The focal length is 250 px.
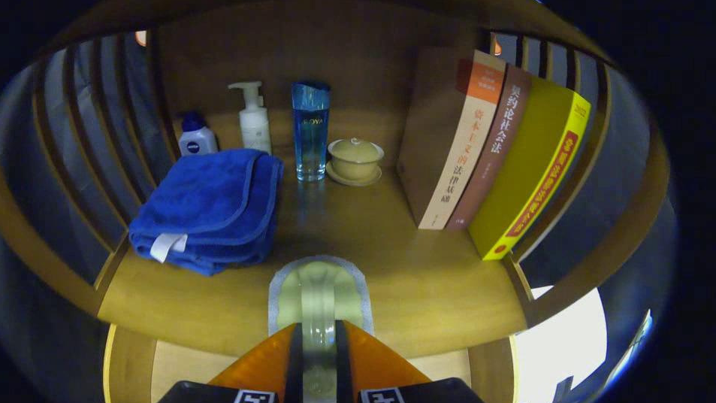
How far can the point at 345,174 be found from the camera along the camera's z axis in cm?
37.8

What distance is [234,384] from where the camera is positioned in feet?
0.188

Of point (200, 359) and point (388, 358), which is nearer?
point (388, 358)

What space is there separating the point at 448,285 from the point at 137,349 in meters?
0.445

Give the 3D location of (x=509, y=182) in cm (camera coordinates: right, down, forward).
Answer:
(18.9, -3.3, 26.3)

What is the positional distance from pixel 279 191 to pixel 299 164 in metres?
0.059

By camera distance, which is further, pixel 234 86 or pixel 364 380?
pixel 234 86

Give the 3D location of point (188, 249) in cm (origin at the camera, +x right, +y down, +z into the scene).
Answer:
(-18.2, 5.6, 21.5)

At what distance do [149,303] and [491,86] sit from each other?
47.0 cm

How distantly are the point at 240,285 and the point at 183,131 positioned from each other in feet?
0.992

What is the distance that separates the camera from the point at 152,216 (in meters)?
0.220

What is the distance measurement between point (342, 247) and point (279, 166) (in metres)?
0.145

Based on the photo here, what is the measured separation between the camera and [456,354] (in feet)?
0.947

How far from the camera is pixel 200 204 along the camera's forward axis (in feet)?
0.764

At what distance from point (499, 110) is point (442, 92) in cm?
7.8

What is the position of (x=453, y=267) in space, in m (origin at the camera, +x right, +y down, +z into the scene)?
(0.127, 0.093, 0.294)

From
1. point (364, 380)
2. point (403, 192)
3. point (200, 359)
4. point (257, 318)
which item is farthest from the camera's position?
point (403, 192)

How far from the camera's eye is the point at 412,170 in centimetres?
38.3

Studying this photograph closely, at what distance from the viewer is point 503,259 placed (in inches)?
12.15

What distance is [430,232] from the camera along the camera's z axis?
0.341 m

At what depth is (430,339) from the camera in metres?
0.211

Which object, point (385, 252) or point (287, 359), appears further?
point (385, 252)

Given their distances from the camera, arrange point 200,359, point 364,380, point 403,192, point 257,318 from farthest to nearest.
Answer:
1. point 403,192
2. point 200,359
3. point 257,318
4. point 364,380
